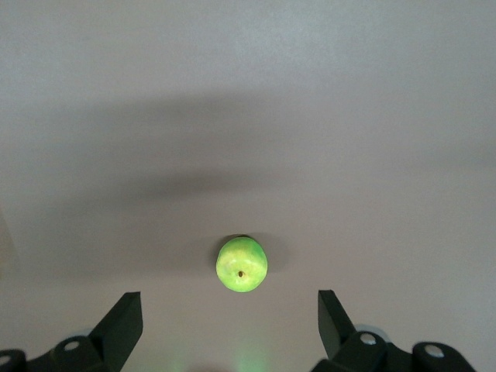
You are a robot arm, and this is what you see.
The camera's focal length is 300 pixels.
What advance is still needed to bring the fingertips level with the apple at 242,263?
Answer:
Around 27.7 centimetres to go.
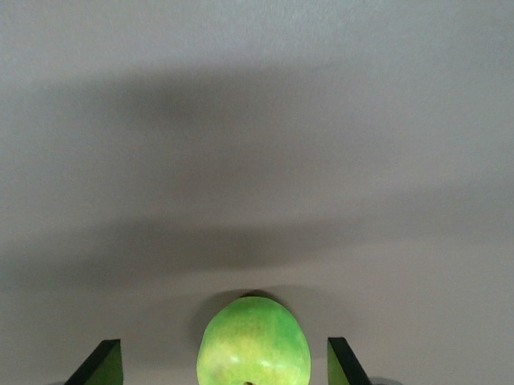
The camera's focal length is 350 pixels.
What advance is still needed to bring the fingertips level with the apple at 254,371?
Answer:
Around 5.5 centimetres to go.
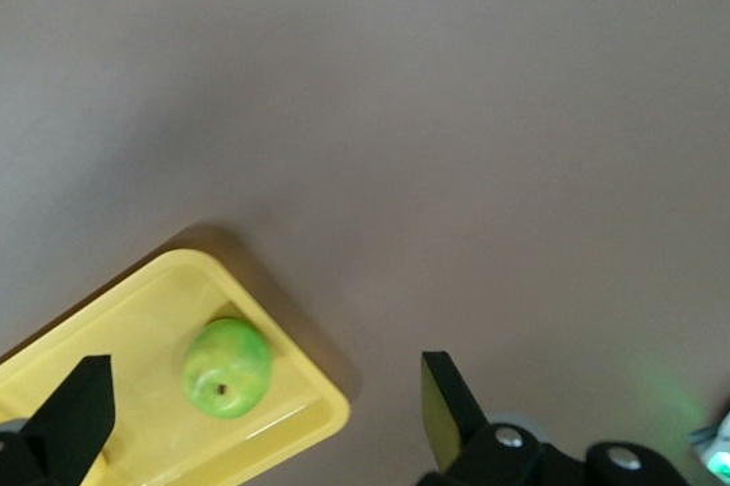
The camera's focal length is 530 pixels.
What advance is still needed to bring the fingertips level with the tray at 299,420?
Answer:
Around 36.7 centimetres to go.
